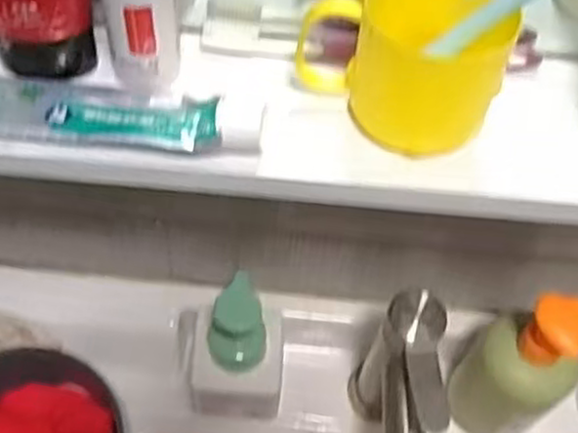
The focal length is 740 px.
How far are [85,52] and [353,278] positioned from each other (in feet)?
1.250

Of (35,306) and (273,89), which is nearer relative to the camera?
(273,89)

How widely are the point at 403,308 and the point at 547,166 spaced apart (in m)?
0.169

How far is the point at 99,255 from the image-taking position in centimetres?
65.5

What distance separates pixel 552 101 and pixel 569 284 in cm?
35.8

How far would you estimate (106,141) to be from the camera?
360 mm

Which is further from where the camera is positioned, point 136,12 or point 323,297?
point 323,297

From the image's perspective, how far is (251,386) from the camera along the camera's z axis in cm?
60.9

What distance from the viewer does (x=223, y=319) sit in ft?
1.828

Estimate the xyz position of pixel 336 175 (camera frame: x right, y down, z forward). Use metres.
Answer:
(0.023, -0.021, 0.380)

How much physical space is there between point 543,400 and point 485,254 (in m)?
0.186

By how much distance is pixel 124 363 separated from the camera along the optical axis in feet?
2.195

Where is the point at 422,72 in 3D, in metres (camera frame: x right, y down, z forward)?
(0.061, -0.067, 0.350)

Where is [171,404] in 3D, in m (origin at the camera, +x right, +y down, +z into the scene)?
(-0.108, 0.171, 0.674)

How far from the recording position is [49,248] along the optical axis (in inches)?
25.89

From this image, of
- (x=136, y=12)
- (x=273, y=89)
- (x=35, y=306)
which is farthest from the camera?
(x=35, y=306)

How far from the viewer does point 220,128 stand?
35.5cm

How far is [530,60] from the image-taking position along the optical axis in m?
0.414

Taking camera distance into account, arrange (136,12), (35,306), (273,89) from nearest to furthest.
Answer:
1. (136,12)
2. (273,89)
3. (35,306)

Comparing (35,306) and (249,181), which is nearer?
(249,181)

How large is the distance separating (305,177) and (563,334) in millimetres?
244

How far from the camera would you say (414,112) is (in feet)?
1.187

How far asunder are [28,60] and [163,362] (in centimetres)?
35.0
